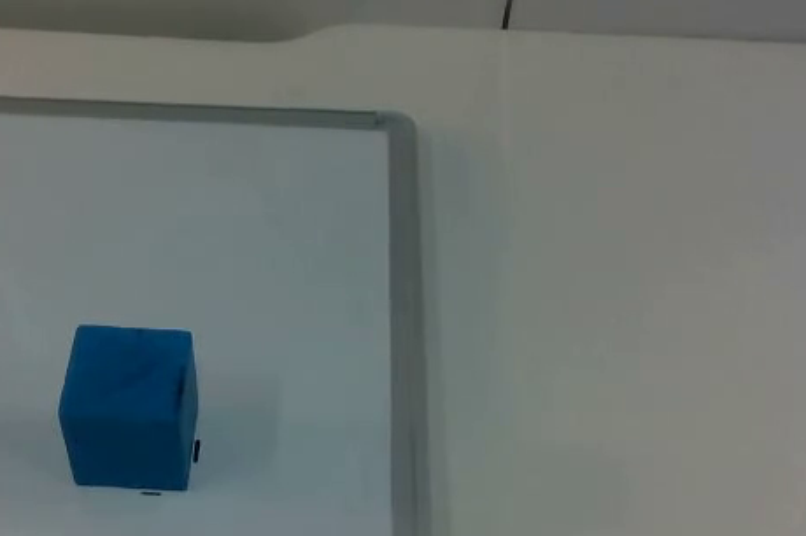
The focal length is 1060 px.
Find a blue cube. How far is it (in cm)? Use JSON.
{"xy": [128, 407], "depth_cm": 42.7}
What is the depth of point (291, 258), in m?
0.559
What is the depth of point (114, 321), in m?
0.529
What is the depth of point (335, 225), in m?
0.577
